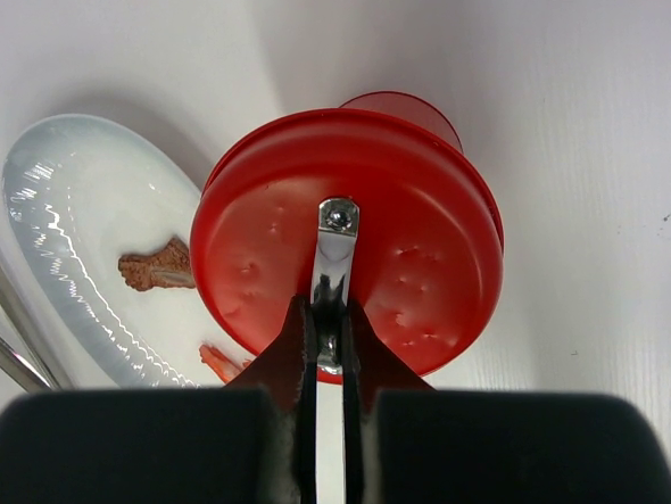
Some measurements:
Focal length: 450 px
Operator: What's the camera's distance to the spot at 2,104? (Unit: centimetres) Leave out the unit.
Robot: 33
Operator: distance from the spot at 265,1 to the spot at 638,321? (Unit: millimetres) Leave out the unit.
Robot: 340
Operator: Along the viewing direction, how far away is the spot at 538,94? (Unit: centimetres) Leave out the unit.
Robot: 27
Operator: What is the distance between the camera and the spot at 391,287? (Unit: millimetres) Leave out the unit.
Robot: 140
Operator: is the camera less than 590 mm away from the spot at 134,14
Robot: Yes
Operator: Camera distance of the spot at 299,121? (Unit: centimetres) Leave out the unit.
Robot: 13
